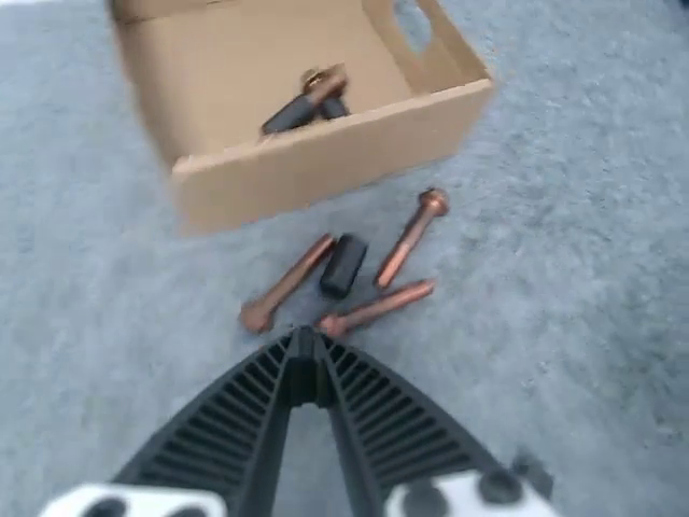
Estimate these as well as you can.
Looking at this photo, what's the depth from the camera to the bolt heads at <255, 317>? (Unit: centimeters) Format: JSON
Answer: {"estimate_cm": 25.8}
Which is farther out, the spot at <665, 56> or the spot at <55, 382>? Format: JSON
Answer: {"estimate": "spot at <665, 56>"}
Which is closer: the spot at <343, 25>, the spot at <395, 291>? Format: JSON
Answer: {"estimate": "spot at <395, 291>"}
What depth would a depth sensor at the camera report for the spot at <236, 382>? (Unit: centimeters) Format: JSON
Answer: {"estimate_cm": 10.3}
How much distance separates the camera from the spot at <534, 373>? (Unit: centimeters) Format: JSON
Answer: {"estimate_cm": 28.1}
